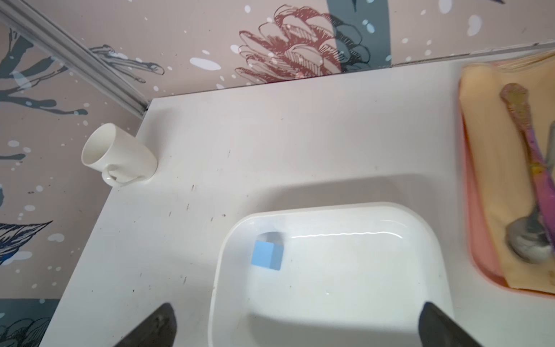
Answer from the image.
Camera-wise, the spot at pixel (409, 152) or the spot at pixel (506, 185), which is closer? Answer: spot at pixel (506, 185)
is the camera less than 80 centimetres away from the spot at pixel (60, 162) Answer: Yep
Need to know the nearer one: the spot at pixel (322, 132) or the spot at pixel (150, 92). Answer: spot at pixel (322, 132)
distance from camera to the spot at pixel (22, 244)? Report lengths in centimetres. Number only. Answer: 51.8
